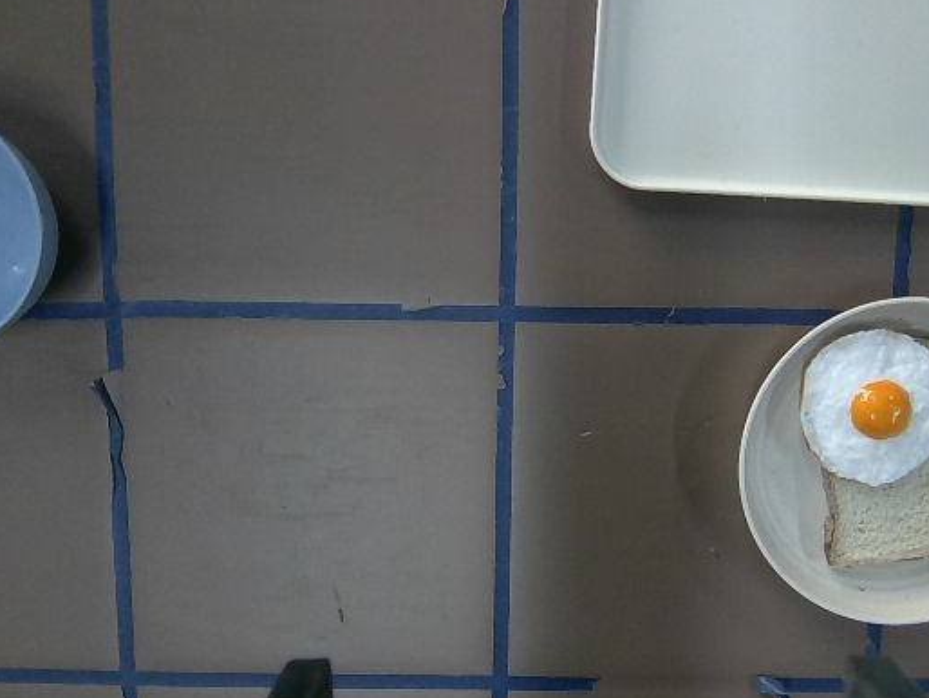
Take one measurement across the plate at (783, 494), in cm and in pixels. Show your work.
Actual size ≈ 20.0 cm
Opposite edges: (904, 299), (904, 622)
Size in pixels = 622 − 299 = 323 px
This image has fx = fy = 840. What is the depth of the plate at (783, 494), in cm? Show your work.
Depth = focal length × actual size ÷ size in pixels = 840 × 20.0 ÷ 323 = 52.0 cm
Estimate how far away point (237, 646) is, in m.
0.540
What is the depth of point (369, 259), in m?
0.510
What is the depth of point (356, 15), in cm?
49.2
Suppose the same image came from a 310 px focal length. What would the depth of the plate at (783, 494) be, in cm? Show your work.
Depth = focal length × actual size ÷ size in pixels = 310 × 20.0 ÷ 323 = 19.2 cm
